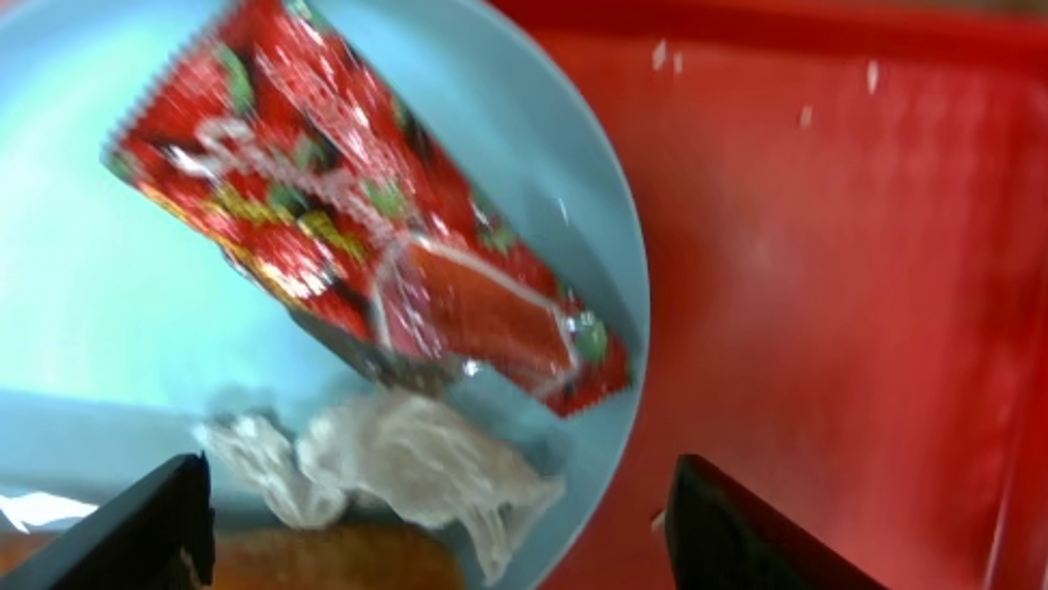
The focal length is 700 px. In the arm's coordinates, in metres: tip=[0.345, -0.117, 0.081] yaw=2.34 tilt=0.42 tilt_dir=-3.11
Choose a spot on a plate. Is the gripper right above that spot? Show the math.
Plate: pixel (29, 326)
Spot straight below the gripper: (357, 351)
Gap right in the picture ≈ -0.071 m
Gap up in the picture ≈ 0.004 m
Picture right, in the arm's axes = (cos(yaw), sin(yaw)) = (cos(2.34), sin(2.34)) = (-0.696, 0.718)
Picture up, in the arm's axes = (-sin(yaw), cos(yaw)) = (-0.718, -0.696)
Move = gap right × picture right + gap up × picture up = -0.071 × (-0.696, 0.718) + 0.004 × (-0.718, -0.696) = (0.047, -0.054) m
New position = tip + move = (0.345, -0.117) + (0.047, -0.054) = (0.392, -0.171) m
Length of the move = √(0.047² + (-0.054)²) = 0.072 m
Lined up (within 0.02 m)? 0.072 ≥ 0.02, so no
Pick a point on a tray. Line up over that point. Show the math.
Tray: pixel (876, 151)
Spot straight below the gripper: (357, 351)
Gap right in the picture ≈ 0.173 m
Gap up in the picture ≈ 0.045 m
Picture right, in the arm's axes = (cos(yaw), sin(yaw)) = (cos(2.34), sin(2.34)) = (-0.696, 0.718)
Picture up, in the arm's axes = (-sin(yaw), cos(yaw)) = (-0.718, -0.696)
Move = gap right × picture right + gap up × picture up = 0.173 × (-0.696, 0.718) + 0.045 × (-0.718, -0.696) = (-0.153, 0.093) m
New position = tip + move = (0.345, -0.117) + (-0.153, 0.093) = (0.192, -0.024) m
Length of the move = √((-0.153)² + 0.093²) = 0.179 m
Lined up before moving (within 0.02 m)? 0.179 ≥ 0.02, so no
